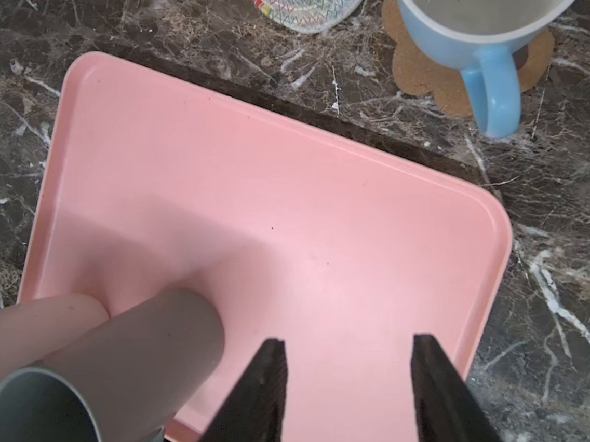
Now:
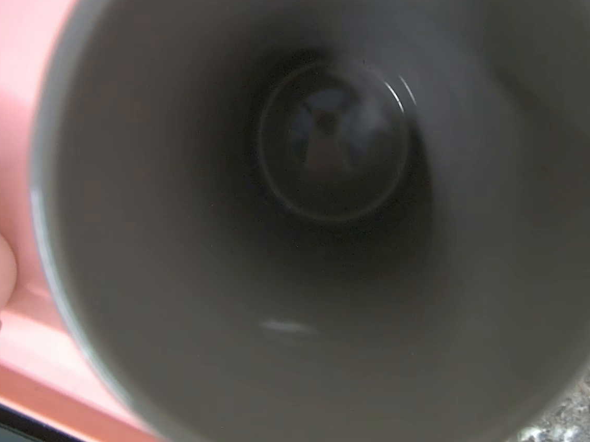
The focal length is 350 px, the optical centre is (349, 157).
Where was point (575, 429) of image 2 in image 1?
[527, 435]
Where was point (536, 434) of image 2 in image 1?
hidden
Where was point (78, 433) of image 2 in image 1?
hidden
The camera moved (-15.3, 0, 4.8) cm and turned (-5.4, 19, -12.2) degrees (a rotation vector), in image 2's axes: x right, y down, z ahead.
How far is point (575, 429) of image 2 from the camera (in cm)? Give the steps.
Match in image 1: (527, 435)
Lens distortion: small, but non-square pixels can throw off triangulation
Depth by eye ≈ 23.3 cm
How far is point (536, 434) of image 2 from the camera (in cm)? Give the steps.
Match in image 1: hidden, so can't triangulate
Depth by eye ≈ 23.0 cm
